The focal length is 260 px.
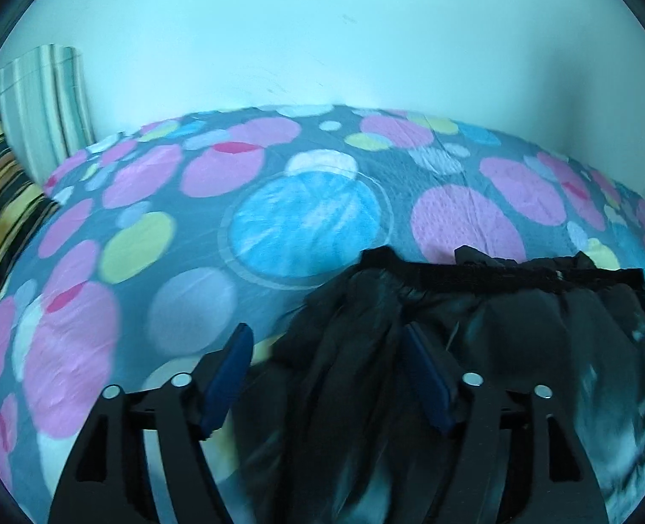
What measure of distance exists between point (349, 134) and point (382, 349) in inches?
13.03

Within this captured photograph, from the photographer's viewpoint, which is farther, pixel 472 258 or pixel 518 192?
pixel 518 192

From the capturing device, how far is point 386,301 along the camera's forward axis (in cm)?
14.1

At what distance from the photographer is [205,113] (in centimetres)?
47.4

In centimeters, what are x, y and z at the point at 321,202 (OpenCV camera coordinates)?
(-0.1, -6.0, 25.6)

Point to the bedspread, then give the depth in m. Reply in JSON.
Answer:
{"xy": [303, 225], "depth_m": 0.236}

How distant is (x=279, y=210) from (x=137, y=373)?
19.4 centimetres

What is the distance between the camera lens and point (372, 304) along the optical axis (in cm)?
14.1

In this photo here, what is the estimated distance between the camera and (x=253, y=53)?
0.388 metres

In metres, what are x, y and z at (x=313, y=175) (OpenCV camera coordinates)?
(-0.010, -0.098, 0.285)

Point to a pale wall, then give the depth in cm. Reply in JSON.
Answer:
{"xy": [328, 51], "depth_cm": 37.7}

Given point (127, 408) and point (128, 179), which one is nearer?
point (127, 408)

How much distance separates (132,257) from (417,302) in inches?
10.31

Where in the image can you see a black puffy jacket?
[541, 327]

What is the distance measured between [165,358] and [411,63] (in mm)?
570

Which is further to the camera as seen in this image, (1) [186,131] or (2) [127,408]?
(1) [186,131]

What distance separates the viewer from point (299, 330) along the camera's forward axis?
14.3cm

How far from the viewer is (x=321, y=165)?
0.978 feet

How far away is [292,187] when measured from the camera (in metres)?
0.273

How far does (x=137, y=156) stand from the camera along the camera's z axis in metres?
0.370
